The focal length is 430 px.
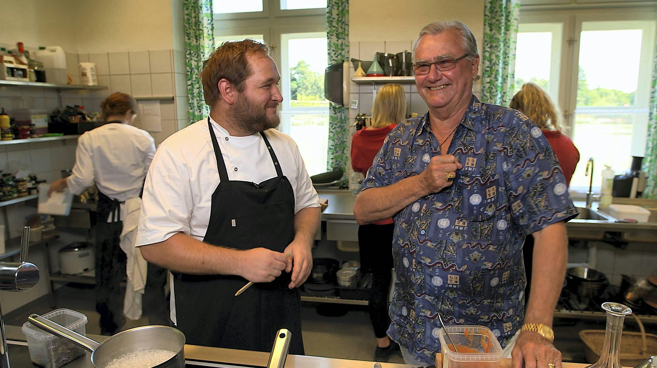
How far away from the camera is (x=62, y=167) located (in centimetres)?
393

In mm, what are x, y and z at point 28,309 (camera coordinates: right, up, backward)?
(-2490, -1044, -3566)

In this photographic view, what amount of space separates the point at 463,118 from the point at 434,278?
0.49 meters

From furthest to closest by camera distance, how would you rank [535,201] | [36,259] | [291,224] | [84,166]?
[36,259]
[84,166]
[291,224]
[535,201]

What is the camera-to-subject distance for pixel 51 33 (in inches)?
151

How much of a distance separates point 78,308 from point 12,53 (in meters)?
2.06

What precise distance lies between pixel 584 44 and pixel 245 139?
3.24 meters

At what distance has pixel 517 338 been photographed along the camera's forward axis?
119 centimetres

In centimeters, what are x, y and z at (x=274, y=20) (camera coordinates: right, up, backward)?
(-51, 155, -406)

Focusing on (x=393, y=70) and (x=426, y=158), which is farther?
(x=393, y=70)

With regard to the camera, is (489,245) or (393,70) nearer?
(489,245)

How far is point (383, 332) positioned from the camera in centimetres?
289

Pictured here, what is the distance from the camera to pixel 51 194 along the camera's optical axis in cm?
325

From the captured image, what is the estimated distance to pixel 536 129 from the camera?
1.27m

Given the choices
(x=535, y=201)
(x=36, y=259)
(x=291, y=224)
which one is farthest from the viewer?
(x=36, y=259)

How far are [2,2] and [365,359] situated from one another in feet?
12.5

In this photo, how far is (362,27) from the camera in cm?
355

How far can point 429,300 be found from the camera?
4.25ft

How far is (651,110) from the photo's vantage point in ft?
10.8

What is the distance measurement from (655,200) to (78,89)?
494cm

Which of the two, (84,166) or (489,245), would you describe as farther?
(84,166)

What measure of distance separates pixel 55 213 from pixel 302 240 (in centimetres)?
268

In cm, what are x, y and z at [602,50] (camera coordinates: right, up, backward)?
(220, 108, -346)
